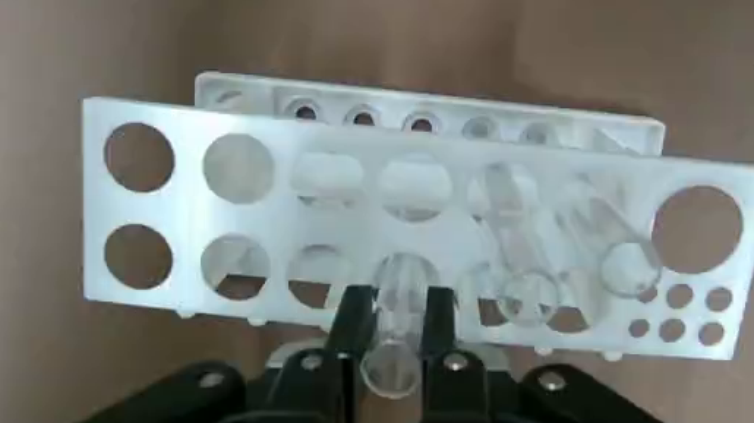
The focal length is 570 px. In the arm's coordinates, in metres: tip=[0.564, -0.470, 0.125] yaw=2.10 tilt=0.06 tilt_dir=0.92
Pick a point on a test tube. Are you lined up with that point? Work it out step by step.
Test tube: at (394, 337)
Where the gripper would land: (401, 317)
Gap right in the image ≈ 0.000 m
Gap up in the image ≈ 0.007 m, after correcting for the viewing angle (in raw pixels, the point is below the landing spot)
Image right, in the arm's axes = (cos(yaw), sin(yaw)) = (cos(2.10), sin(2.10)) = (-0.505, 0.863)
Image up, in the arm's axes = (-sin(yaw), cos(yaw)) = (-0.863, -0.505)
Move = gap right * image right + gap up * image up = 0.000 * (-0.505, 0.863) + 0.007 * (-0.863, -0.505) = (-0.006, -0.004) m
New position = tip + move = (0.564, -0.470) + (-0.006, -0.004) = (0.558, -0.474) m
Length of the move = sqrt((-0.006)^2 + (-0.004)^2) = 0.007 m
Lined up (within 0.02 m)? 0.007 < 0.02, so yes
